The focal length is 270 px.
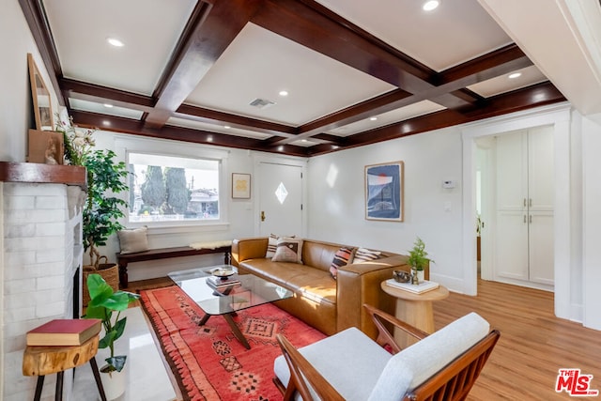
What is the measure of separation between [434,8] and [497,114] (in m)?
2.22

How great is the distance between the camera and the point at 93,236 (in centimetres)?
332

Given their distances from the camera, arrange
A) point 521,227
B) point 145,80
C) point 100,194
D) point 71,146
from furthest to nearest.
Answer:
point 521,227 → point 100,194 → point 145,80 → point 71,146

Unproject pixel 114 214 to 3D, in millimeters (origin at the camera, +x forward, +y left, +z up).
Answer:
(3500, 2393, -181)

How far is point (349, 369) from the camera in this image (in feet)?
4.34

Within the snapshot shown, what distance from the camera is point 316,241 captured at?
3.63 m

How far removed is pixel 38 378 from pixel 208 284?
159 centimetres

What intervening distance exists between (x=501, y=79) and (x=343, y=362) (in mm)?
3083

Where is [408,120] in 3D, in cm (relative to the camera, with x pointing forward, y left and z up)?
(418, -166, 122)

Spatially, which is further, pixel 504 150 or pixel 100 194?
pixel 504 150

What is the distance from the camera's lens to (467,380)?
1065mm

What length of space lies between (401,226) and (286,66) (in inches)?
121

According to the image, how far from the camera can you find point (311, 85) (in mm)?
2895

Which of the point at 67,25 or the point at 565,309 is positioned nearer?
the point at 67,25

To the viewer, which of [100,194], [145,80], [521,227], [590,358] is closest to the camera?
[590,358]

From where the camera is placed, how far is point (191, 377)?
1.90 meters

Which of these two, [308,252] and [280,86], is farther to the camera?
[308,252]

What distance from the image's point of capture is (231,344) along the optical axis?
232cm

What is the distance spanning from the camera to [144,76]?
267 centimetres

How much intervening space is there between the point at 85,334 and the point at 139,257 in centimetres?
305

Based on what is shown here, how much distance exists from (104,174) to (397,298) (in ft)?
11.8

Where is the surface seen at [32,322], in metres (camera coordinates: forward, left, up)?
(1.25, 1.23, -0.56)

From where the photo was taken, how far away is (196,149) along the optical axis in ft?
15.7
